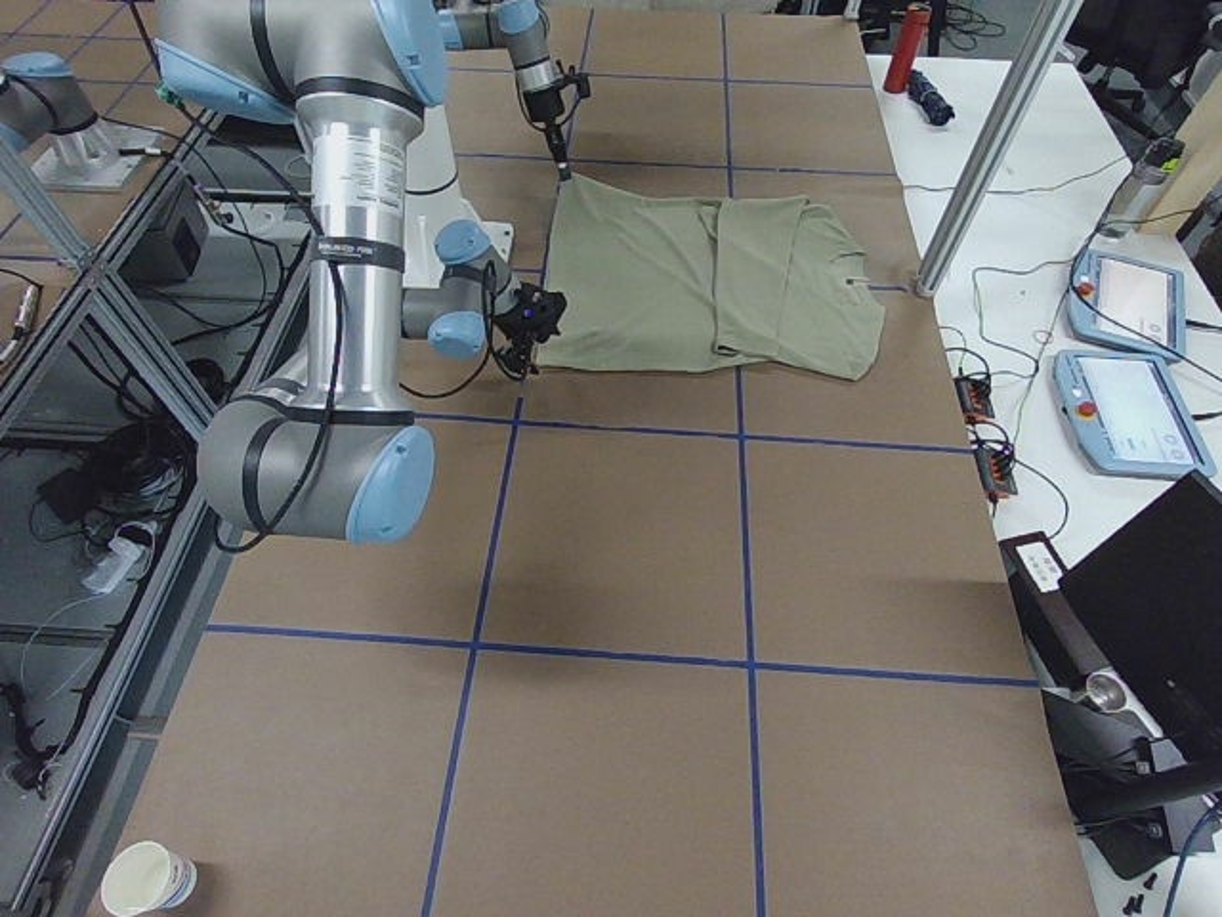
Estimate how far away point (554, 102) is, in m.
1.388
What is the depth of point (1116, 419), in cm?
135.6
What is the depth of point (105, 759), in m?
1.712
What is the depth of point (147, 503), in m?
1.962
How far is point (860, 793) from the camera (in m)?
0.910
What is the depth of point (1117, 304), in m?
1.888
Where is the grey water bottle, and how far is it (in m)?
(1142, 184), 1.609 m
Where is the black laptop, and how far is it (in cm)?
(1154, 589), 86.1 cm
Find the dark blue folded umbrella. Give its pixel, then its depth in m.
(923, 94), 2.018 m
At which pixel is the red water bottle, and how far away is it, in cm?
(905, 52), 199.1 cm
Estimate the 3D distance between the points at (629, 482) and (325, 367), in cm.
61.9
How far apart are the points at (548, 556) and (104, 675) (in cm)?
133.2
